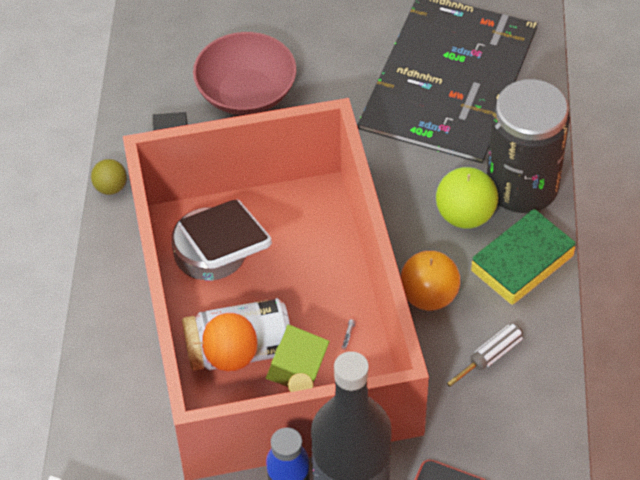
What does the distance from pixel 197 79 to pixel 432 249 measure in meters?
0.365

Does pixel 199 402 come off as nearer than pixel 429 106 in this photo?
Yes

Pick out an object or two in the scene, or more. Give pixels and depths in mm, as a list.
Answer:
- bottle (351, 428): 1558 mm
- screwdriver (492, 350): 1846 mm

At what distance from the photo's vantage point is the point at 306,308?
6.243ft

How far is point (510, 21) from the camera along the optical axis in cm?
214.6

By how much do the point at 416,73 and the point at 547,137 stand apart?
280 millimetres

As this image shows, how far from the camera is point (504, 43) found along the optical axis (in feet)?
6.968

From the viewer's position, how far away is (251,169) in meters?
1.978

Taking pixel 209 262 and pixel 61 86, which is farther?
pixel 61 86

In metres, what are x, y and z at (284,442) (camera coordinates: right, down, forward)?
(-0.035, 0.199, 1.661)

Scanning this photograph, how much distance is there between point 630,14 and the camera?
299.1cm

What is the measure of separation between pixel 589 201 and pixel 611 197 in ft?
0.122

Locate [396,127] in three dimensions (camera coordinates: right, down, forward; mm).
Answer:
(93, -136, 2047)

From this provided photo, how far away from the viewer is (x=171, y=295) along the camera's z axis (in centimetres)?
191.7

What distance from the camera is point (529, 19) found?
7.085 ft

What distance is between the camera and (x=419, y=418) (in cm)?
177.6

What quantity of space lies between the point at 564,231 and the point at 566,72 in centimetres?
24.6

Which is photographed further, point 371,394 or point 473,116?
point 473,116
